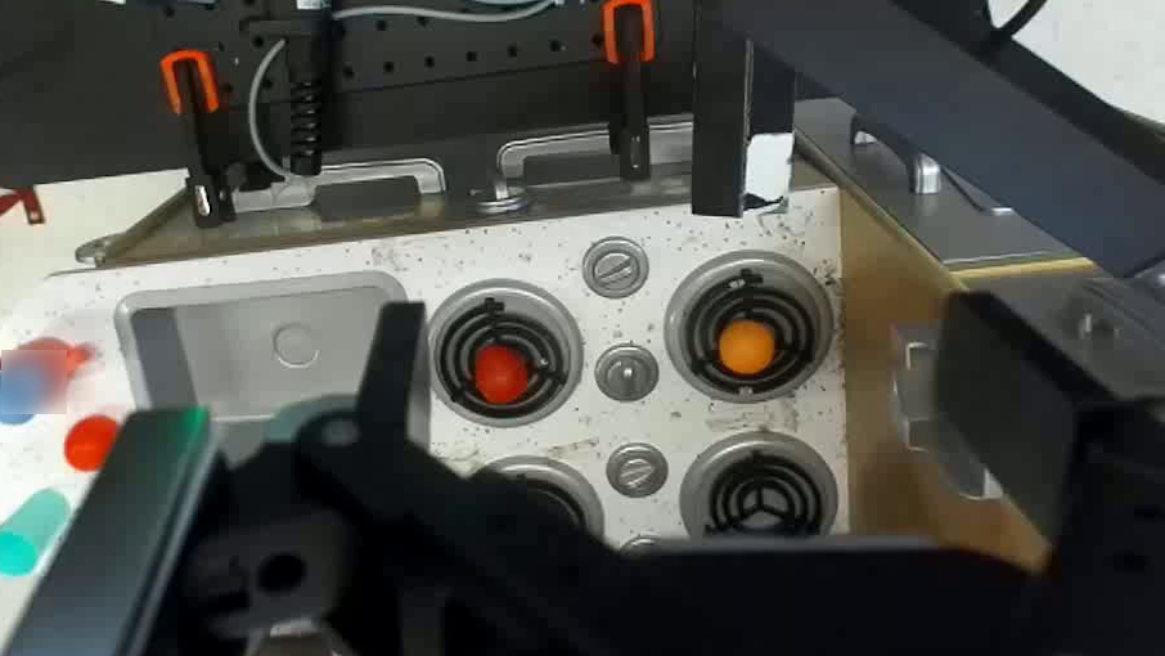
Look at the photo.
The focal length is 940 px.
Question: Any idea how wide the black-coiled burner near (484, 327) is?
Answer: Just about 106 mm.

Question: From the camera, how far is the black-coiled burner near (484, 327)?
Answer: Roughly 768 mm from the viewpoint.

